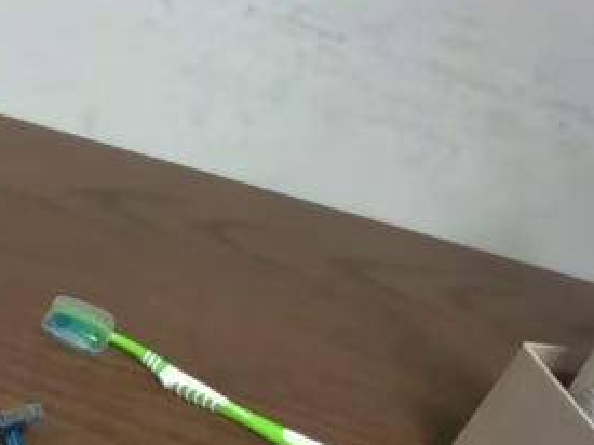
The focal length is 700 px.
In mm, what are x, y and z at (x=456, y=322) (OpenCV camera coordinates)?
(114, 75, 549)

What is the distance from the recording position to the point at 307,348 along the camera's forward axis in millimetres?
442

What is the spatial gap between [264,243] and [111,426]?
247 mm

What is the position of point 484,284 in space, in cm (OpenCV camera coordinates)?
(15.2, 5.2, 62.6)

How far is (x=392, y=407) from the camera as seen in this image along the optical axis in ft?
1.39

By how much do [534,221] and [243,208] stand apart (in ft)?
0.89

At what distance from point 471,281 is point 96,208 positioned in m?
0.32

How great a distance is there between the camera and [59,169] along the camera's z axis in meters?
0.53

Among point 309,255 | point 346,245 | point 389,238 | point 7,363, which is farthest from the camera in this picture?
point 389,238

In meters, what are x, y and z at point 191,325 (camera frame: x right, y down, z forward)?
(-0.064, 0.062, 0.417)

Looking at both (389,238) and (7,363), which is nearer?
(7,363)

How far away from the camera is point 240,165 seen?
0.62 metres

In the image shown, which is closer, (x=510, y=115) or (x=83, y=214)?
(x=83, y=214)

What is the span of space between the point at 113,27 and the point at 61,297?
27.0cm

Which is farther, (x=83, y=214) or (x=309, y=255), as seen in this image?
(x=309, y=255)

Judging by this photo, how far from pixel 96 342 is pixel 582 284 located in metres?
0.50

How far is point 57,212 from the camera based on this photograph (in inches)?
18.49

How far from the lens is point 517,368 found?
13.42 inches

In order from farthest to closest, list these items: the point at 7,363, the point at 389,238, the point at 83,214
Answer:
the point at 389,238 > the point at 83,214 > the point at 7,363

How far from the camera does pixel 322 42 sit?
57.9 cm

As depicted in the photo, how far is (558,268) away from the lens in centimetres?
71.0

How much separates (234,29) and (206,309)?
0.24m

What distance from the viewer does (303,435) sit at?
14.65 inches
